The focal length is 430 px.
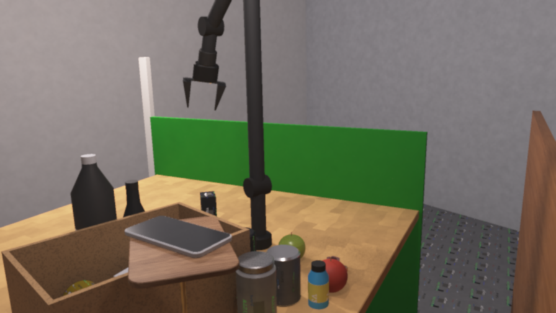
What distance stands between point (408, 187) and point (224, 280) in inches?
32.34

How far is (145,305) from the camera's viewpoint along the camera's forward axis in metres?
0.731

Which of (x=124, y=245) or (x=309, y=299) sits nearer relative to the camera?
(x=309, y=299)

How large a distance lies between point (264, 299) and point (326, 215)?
651mm

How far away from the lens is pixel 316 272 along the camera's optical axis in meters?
0.884

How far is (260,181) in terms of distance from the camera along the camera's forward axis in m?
1.147

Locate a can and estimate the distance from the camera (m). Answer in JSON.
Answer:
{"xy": [286, 274], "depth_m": 0.886}

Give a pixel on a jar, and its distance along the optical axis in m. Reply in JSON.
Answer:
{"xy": [256, 283], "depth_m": 0.791}

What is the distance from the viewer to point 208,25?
1.221 meters

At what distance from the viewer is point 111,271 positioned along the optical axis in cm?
94.8

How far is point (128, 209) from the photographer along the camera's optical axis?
101.8cm

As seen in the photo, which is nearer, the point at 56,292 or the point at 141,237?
the point at 141,237

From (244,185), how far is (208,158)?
69.5cm

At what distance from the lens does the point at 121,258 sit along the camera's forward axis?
0.961 m

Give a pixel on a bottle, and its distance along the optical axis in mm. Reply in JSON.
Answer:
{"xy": [318, 285], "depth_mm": 882}

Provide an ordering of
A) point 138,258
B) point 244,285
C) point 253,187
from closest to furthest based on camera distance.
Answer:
point 138,258, point 244,285, point 253,187

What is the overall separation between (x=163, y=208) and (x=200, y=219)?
36.1cm

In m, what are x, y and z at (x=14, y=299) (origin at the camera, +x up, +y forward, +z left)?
(-0.258, 0.785, 0.478)

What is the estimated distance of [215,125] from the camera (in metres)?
1.774

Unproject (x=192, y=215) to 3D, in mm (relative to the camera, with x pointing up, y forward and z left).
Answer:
(-137, 1009, 200)

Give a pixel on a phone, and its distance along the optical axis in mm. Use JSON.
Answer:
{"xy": [179, 236], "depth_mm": 604}
